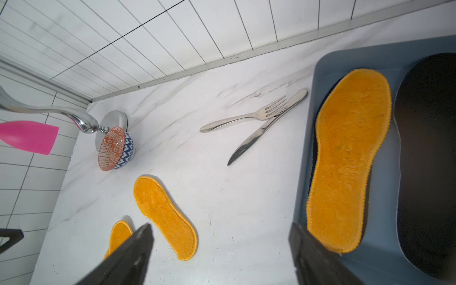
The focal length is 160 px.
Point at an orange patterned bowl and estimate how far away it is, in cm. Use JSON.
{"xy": [122, 146], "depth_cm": 41.2}
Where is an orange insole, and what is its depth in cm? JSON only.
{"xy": [155, 206], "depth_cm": 37.0}
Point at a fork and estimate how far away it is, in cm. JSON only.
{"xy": [266, 112], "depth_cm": 30.6}
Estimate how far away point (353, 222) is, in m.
0.193
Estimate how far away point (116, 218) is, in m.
0.435
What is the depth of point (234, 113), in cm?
34.3
